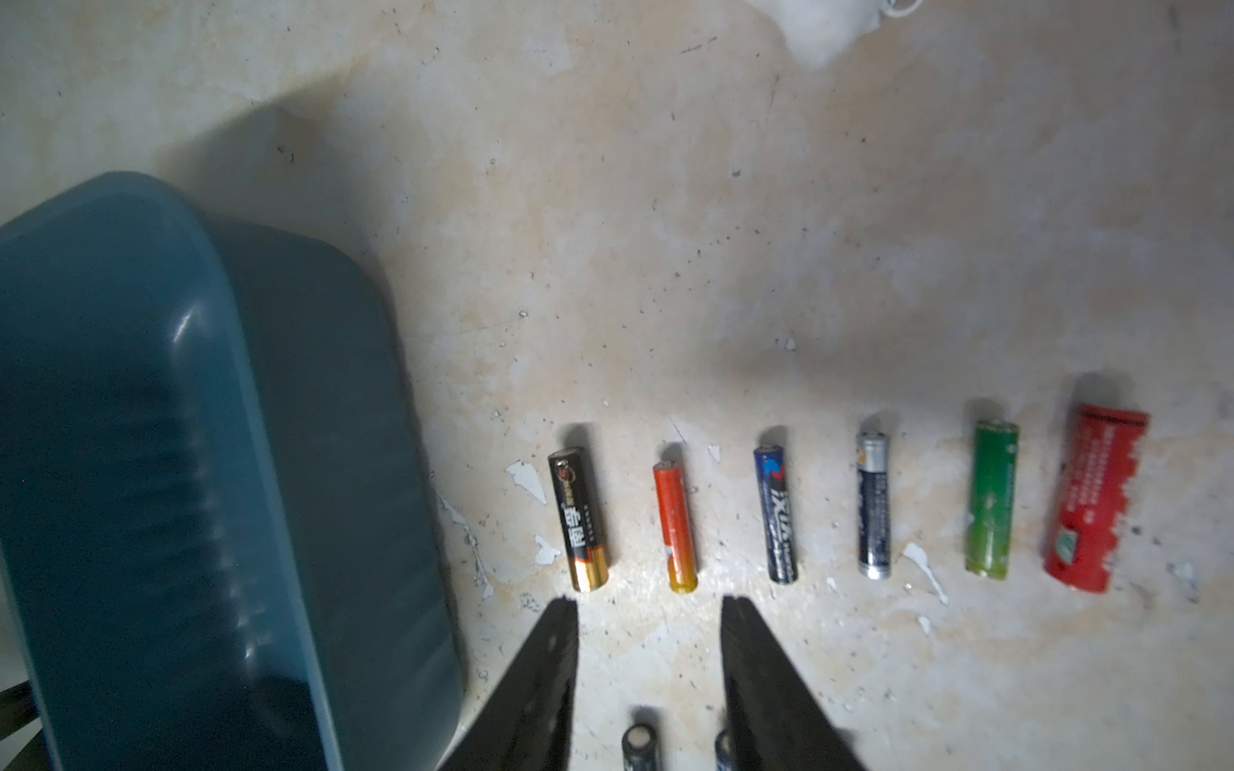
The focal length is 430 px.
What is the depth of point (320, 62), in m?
0.19
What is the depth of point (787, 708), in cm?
6.5
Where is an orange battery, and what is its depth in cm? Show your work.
Position in the image: (670, 488)
Endpoints: (666, 461), (685, 592)
Apparent span = √((685 - 666)² + (592 - 461)²) = 132 px
Real span ≈ 4.5 cm
Depth = focal length · real span / apparent span = 430 · 4.5 / 132 = 14.7 cm
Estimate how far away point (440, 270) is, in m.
0.18
